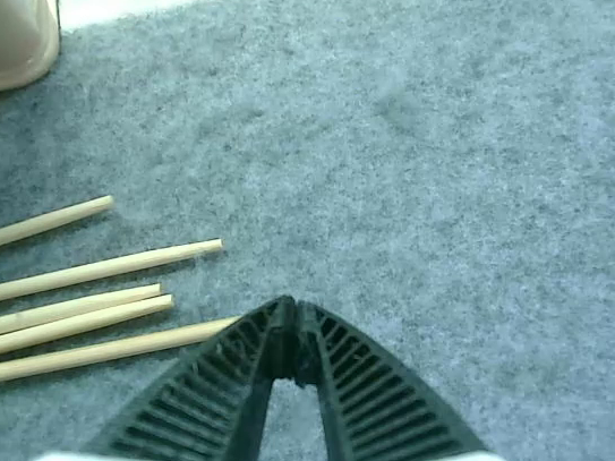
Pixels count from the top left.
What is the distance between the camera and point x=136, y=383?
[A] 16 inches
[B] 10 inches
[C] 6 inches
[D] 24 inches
[C]
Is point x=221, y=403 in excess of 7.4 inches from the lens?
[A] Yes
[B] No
[B]
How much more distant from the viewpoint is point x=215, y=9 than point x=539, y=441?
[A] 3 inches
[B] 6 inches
[A]
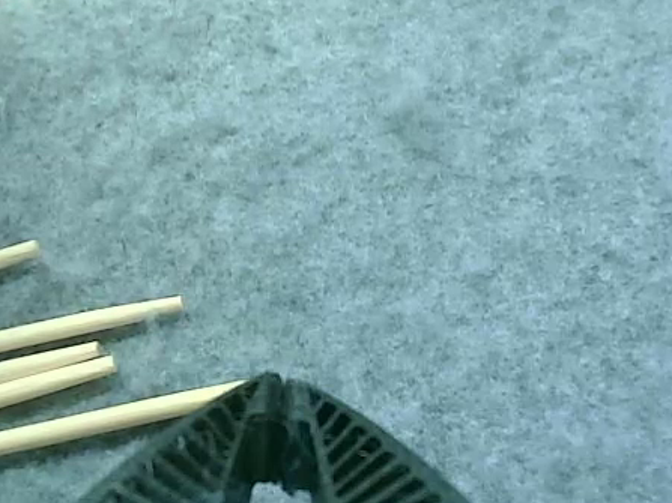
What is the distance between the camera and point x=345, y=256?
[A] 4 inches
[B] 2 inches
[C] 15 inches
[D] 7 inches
[D]
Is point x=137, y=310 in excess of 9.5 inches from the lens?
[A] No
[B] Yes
[A]
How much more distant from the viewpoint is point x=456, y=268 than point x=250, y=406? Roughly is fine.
3 inches
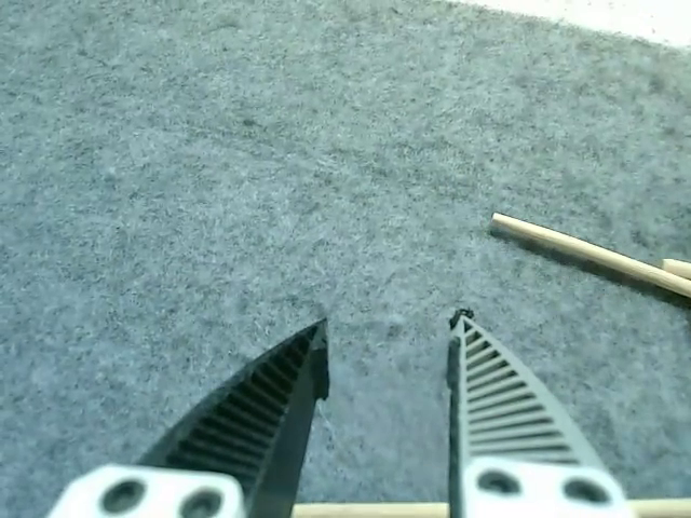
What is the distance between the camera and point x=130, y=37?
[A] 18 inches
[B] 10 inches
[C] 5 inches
[B]
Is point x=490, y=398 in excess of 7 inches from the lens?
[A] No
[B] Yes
[A]
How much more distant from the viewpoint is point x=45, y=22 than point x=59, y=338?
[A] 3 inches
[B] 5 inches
[A]
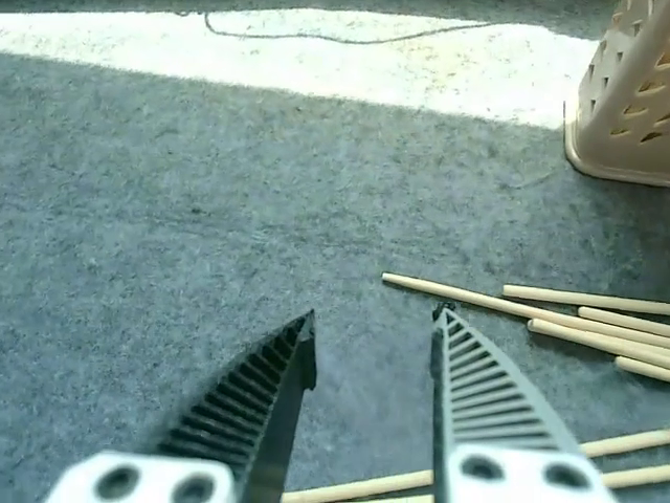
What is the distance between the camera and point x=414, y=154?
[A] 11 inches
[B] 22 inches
[A]
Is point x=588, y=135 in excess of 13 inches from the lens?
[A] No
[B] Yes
[A]
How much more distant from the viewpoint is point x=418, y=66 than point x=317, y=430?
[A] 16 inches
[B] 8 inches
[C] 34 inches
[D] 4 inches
[D]
